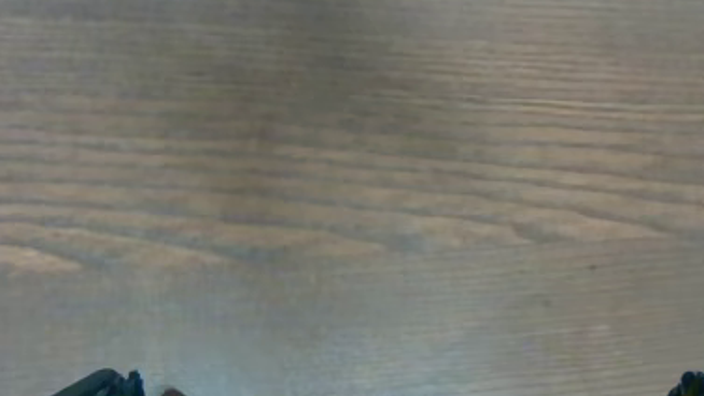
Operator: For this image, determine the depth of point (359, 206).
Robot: Looks like 349 millimetres.
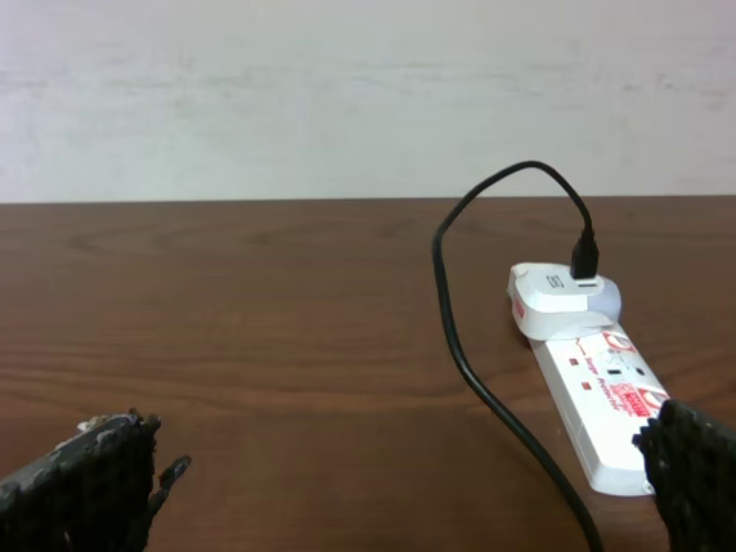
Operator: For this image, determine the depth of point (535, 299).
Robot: Looks like 332 millimetres.
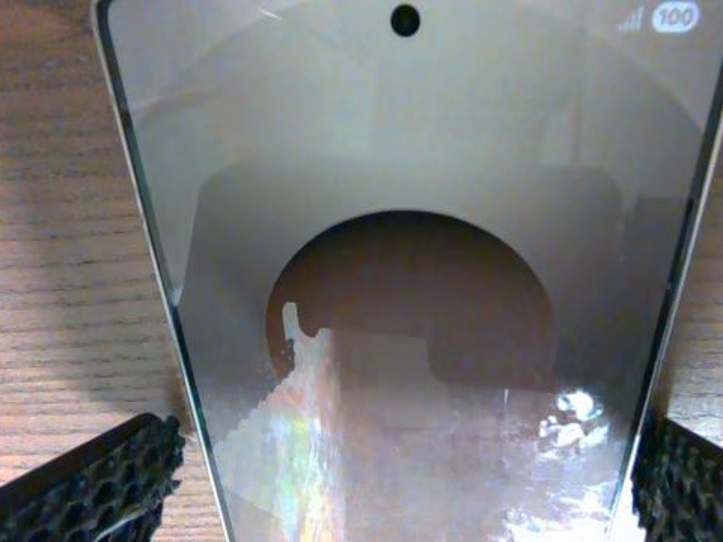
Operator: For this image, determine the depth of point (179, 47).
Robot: Looks like 71 millimetres.
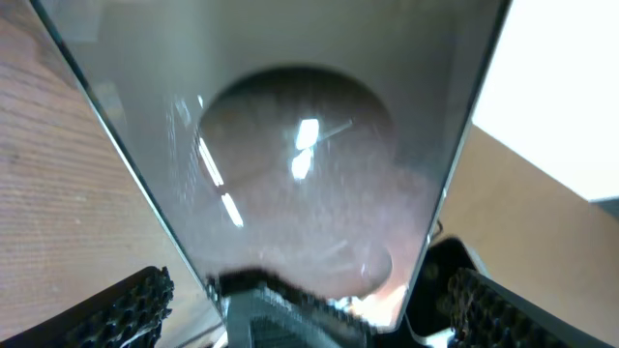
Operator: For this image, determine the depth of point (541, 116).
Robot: Looks like 593 millimetres.
